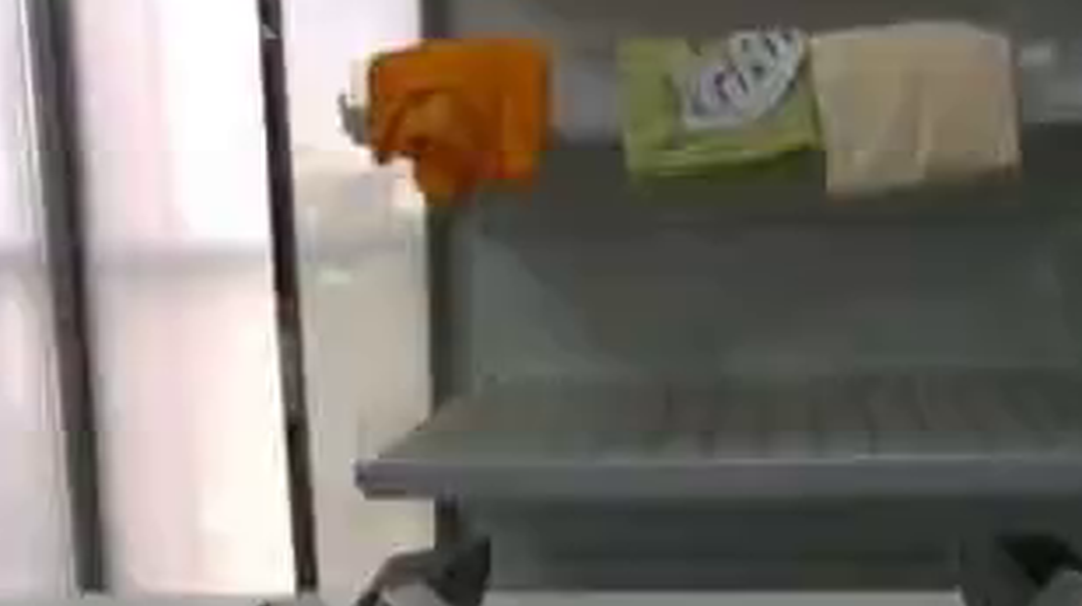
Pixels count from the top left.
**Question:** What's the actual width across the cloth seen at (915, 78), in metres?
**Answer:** 0.188 m

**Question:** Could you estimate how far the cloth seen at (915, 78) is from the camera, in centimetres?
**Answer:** 112.2 cm

